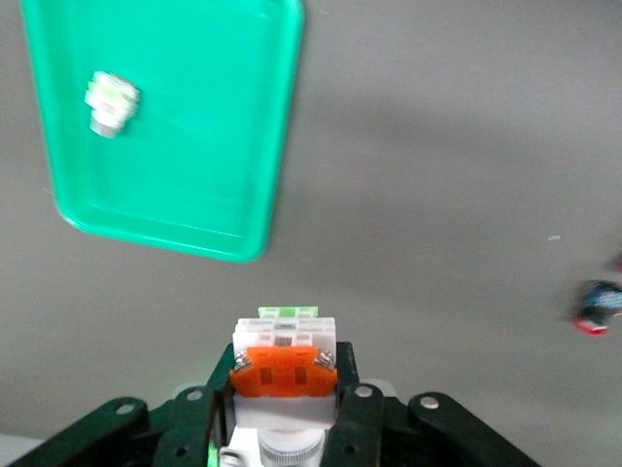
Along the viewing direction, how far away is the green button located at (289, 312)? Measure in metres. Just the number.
0.147
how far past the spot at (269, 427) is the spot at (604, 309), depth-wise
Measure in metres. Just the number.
0.384
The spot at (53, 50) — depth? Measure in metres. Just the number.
0.388
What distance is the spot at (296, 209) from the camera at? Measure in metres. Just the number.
0.493
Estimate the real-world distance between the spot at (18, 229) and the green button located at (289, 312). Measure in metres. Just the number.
0.566
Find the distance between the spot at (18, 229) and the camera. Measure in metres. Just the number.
0.533
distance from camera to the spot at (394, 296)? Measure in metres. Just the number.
0.559
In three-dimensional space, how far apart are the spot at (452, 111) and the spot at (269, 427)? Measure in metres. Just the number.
0.392
